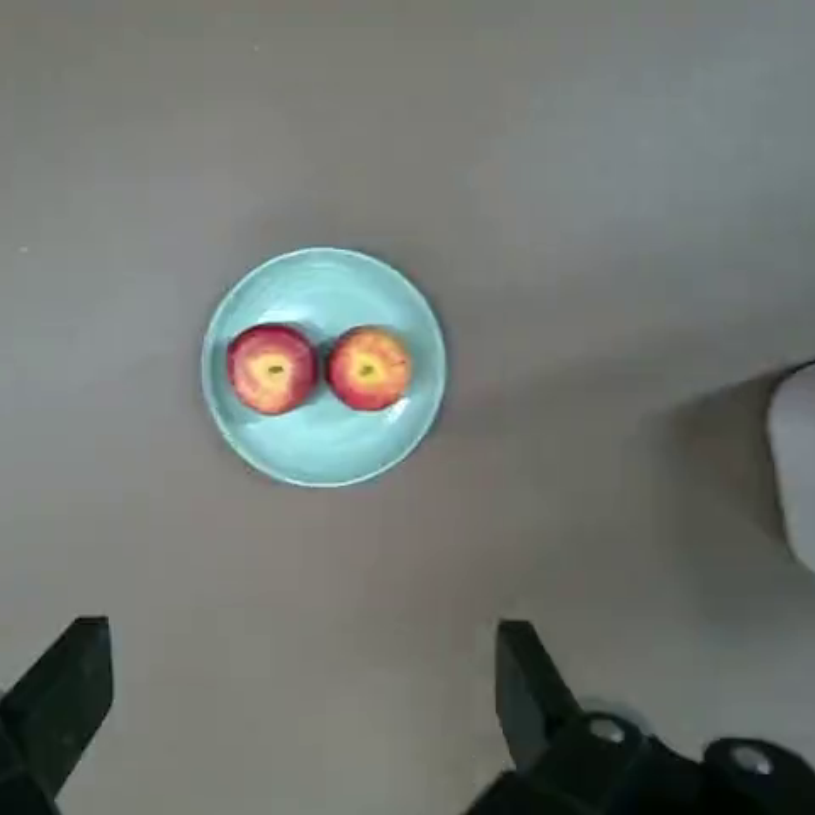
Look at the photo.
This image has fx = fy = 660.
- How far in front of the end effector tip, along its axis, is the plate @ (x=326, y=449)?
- 41.6 cm
